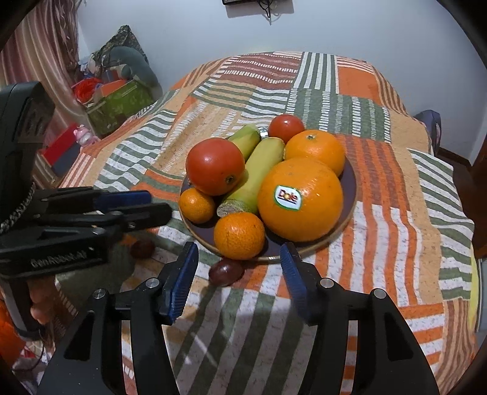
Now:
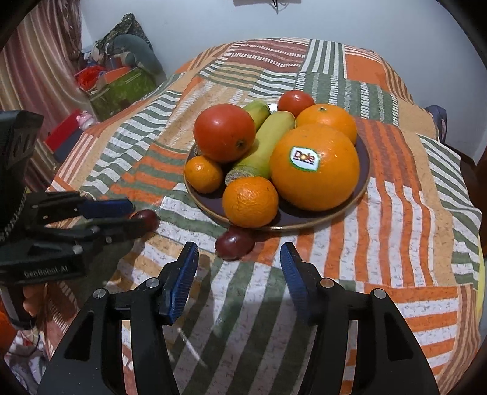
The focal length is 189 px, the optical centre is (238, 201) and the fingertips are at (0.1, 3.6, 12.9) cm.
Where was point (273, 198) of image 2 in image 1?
[259, 234]
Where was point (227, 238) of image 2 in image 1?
[219, 268]
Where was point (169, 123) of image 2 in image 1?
[163, 148]
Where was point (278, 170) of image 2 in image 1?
[264, 208]
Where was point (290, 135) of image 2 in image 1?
[276, 171]
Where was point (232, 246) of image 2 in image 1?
[223, 275]
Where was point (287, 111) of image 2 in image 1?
[277, 137]
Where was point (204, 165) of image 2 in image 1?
[196, 199]
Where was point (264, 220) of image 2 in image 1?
[251, 253]
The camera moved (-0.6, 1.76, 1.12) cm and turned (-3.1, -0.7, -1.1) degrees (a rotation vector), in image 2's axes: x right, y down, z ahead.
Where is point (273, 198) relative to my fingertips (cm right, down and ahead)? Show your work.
Same point in image 1: (259, 234)
Lens distortion: small
Corrected for the turn = (259, 234) rotated by (3.1, 0.7, 1.1) degrees = (261, 224)
Disparity in y = 224 − 198 = 26 px
Pixels from centre = 224 − 201 = 23 px
Depth = (focal length × move down − pixels from centre × move ahead) ÷ disparity = (189 × 1.76 − 23 × 1.12) ÷ 26 = (332.64 − 25.76) ÷ 26 = 306.88 ÷ 26 = 11.8 cm
Right of the camera = (x − centre x) × depth ÷ focal length = (273 − 238) × 11.8 ÷ 189 = 2.2 cm
Down from the camera = (y − centre y) × depth ÷ focal length = (198 − 201) × 11.8 ÷ 189 = -0.2 cm
From the fingertips = (right, down, depth) − fingertips = (2.2, -0.2, 11.8) − (0.1, 3.6, 12.9) = (2.1, -3.8, -1.1) cm
Would the fingertips close on that exact spot? no
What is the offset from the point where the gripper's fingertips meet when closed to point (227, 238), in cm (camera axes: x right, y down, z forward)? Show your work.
Same point in image 1: (219, 268)
Lens distortion: too large to triangulate
Estimated depth ≈ 12.7 cm
Right of the camera = (x − centre x) × depth ÷ focal length = (227 − 238) × 12.7 ÷ 189 = -0.7 cm
Down from the camera = (y − centre y) × depth ÷ focal length = (238 − 201) × 12.7 ÷ 189 = 2.5 cm
From the fingertips = (right, down, depth) − fingertips = (-0.7, 2.5, 12.7) − (0.1, 3.6, 12.9) = (-0.8, -1.1, -0.2) cm
Would the fingertips close on that exact spot? maybe
